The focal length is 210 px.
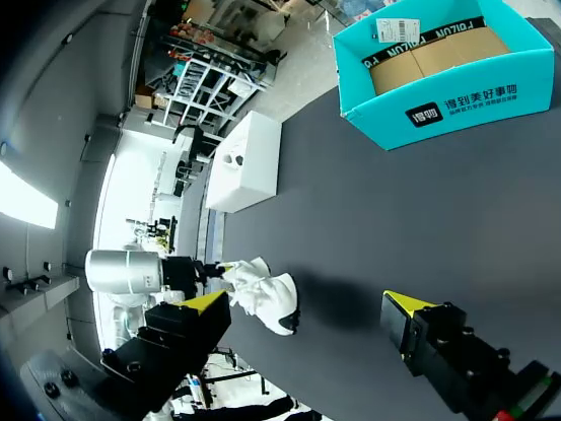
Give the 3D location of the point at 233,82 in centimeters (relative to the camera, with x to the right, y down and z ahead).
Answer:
(-83.6, -212.3, 304.7)

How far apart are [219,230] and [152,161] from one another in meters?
4.212

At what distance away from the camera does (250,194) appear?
0.726 meters

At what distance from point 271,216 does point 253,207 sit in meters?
0.151

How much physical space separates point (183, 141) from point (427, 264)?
3.945m

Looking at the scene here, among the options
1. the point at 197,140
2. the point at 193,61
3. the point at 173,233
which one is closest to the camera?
the point at 193,61

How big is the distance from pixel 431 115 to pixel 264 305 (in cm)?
42.8

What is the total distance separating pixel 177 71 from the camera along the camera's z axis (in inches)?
105.18

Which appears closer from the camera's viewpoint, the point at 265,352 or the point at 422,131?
the point at 422,131

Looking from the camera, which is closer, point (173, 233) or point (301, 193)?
point (301, 193)

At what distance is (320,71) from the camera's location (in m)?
2.063

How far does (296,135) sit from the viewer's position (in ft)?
2.304

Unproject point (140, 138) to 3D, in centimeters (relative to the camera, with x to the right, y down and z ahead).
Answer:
(-338.1, -170.7, 407.2)

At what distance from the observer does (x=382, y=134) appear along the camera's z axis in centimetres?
35.0

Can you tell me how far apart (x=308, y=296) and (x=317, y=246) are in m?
0.138

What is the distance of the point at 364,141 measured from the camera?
0.461 m

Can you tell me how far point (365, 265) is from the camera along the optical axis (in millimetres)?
406

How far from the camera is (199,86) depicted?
3088 mm

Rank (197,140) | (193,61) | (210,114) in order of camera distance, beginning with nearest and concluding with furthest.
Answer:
(193,61) < (197,140) < (210,114)

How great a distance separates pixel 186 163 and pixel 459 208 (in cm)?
377.7

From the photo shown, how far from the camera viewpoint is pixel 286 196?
26.76 inches

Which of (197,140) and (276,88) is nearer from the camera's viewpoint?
(276,88)

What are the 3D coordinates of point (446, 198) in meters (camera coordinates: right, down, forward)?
(0.286, -0.024, 0.287)
